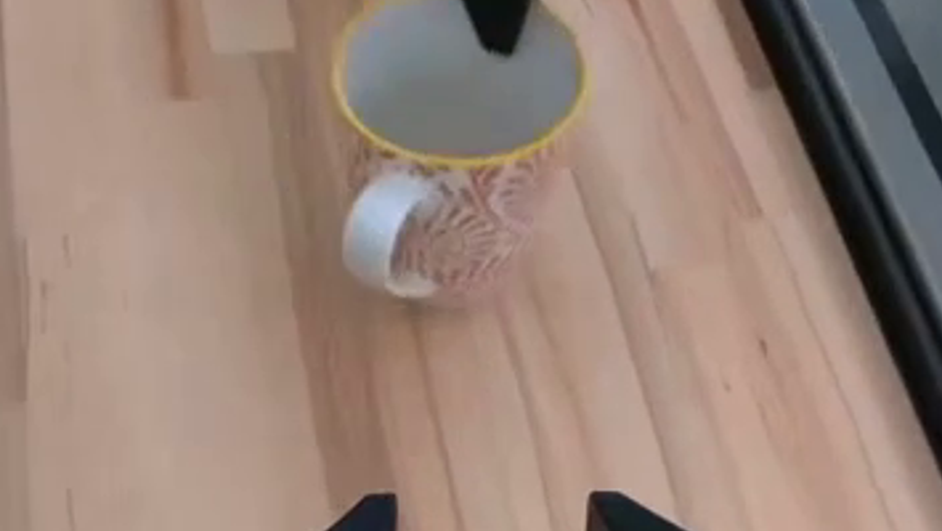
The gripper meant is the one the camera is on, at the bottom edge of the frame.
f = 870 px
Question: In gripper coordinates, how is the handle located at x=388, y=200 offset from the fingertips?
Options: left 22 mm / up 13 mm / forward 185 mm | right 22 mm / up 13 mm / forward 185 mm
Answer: left 22 mm / up 13 mm / forward 185 mm

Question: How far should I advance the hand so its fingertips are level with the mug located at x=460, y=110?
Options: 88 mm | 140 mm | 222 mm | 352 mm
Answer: 222 mm

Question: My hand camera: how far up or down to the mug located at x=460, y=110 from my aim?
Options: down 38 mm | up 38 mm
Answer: up 38 mm

